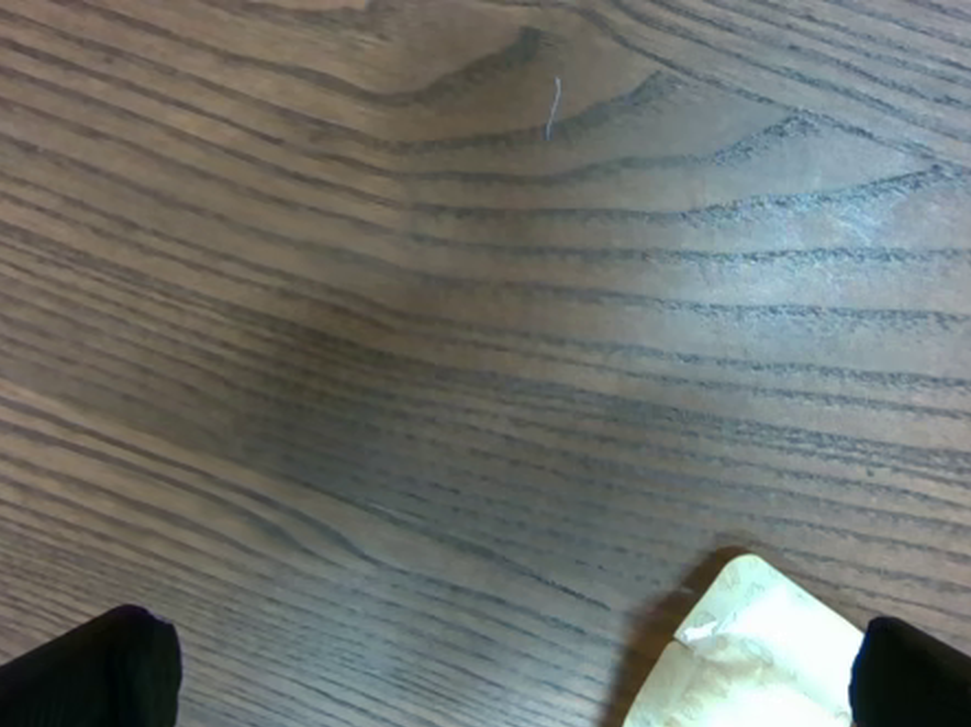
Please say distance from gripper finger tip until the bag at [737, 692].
The gap is 9.8 cm.

